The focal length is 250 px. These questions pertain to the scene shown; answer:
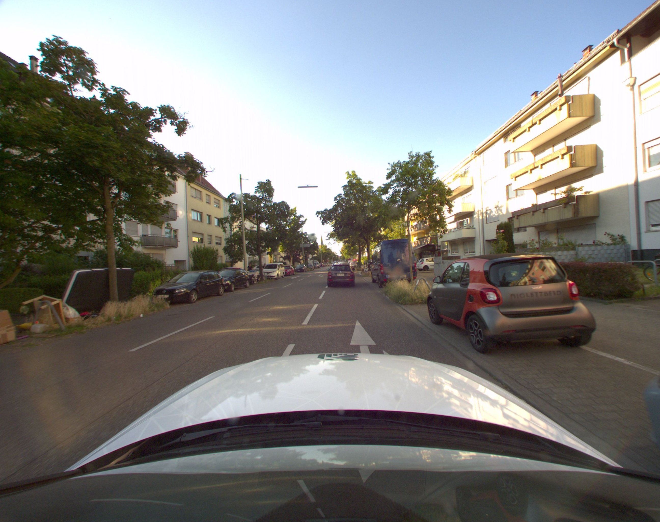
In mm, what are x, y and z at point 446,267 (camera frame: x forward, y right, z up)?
(5406, 2443, -178)

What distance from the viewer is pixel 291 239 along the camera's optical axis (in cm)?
3664

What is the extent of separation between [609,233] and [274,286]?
19.8 meters

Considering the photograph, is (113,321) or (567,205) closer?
(113,321)

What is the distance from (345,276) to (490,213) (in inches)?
692

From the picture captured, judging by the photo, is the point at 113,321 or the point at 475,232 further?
the point at 475,232

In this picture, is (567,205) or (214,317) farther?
(567,205)

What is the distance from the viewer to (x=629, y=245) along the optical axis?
12370 millimetres

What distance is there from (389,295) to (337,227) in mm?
17242

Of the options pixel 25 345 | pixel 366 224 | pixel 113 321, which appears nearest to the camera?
pixel 25 345

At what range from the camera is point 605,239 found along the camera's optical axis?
13.5 metres

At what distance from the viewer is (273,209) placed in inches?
931

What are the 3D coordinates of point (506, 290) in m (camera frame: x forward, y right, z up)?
(3.82, 2.66, -0.47)

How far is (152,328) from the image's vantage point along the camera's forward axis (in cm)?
670

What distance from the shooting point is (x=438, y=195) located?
8.97 m

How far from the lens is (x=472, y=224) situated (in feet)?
87.6

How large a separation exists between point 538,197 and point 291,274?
2739cm

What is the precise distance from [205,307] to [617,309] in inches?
500

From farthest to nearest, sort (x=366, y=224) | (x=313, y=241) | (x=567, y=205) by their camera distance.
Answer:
(x=313, y=241) > (x=366, y=224) > (x=567, y=205)

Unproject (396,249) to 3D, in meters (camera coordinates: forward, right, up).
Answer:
(13.24, 3.32, 0.51)

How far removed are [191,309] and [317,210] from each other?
19.0m

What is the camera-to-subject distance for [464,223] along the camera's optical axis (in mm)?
28671

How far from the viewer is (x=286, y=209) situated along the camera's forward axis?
2700 centimetres
